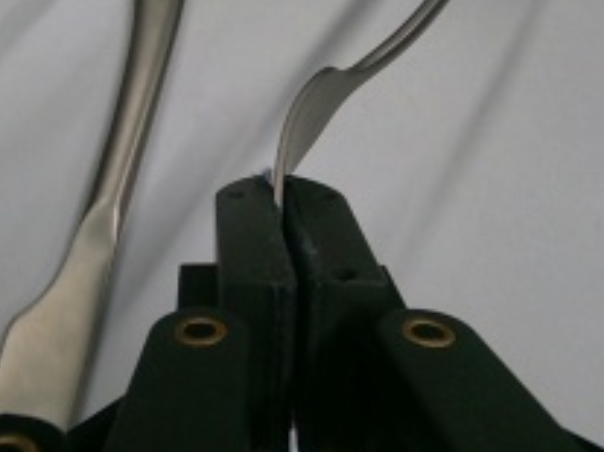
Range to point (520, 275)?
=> That's 19.1 centimeters.
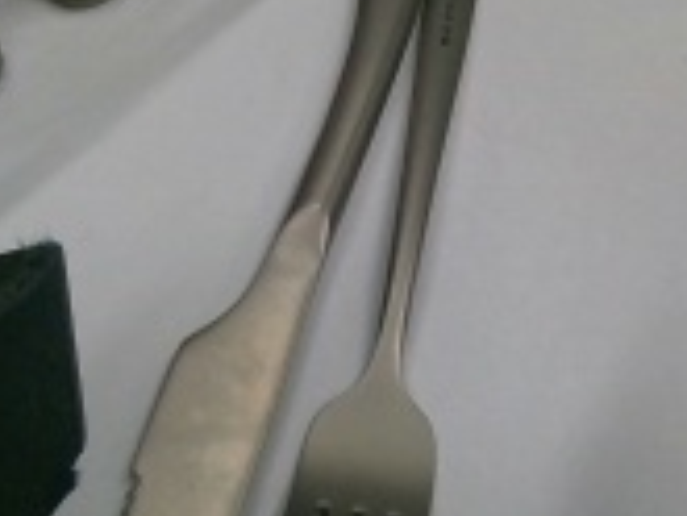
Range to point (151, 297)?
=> That's 18.2 centimeters.
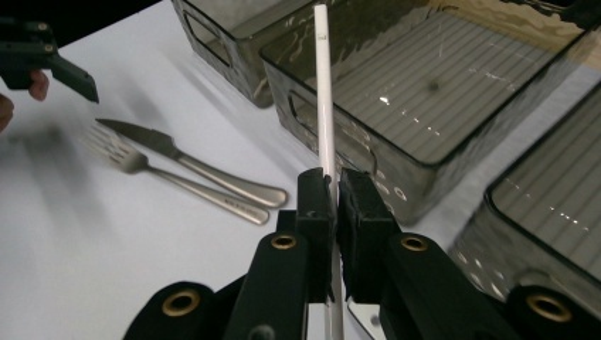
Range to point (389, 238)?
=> That's 7.0 centimeters.
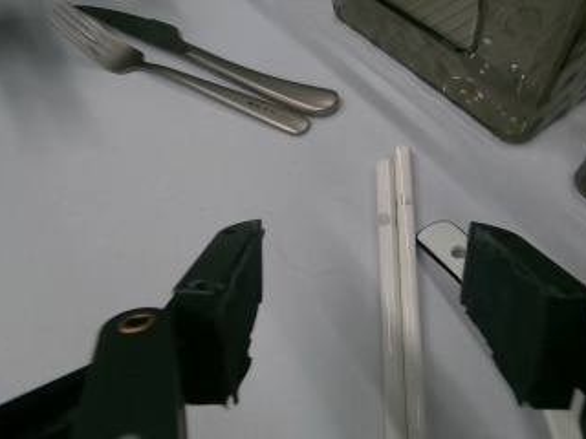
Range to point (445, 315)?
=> That's 14.6 centimeters.
